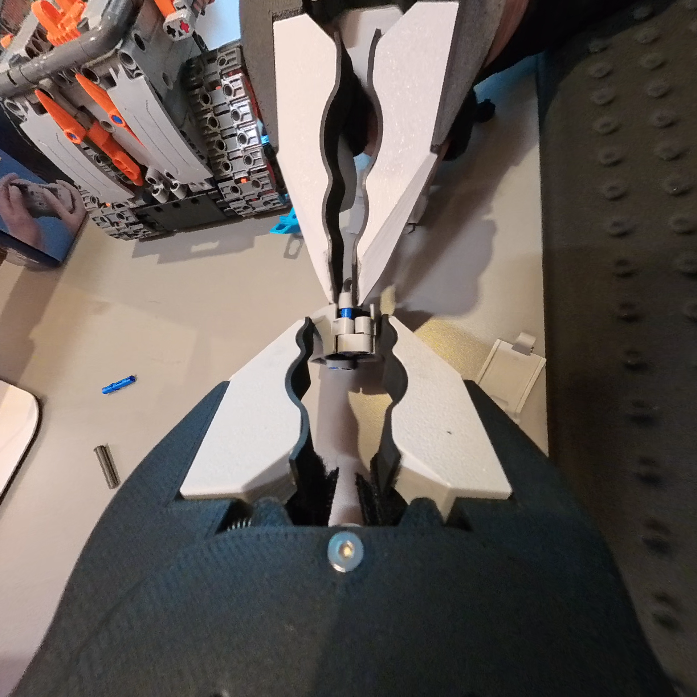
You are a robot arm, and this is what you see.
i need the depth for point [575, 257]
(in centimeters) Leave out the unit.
14.4
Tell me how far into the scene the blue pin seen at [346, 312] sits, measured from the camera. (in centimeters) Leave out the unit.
13.4
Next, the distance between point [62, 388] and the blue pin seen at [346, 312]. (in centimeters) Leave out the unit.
24.6
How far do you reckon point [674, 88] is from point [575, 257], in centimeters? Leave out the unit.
11.2
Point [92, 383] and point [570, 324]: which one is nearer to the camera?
point [570, 324]
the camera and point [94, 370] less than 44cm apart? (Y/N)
Y
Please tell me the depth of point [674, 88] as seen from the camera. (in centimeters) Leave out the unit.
15.4
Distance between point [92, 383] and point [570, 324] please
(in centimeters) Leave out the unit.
31.3
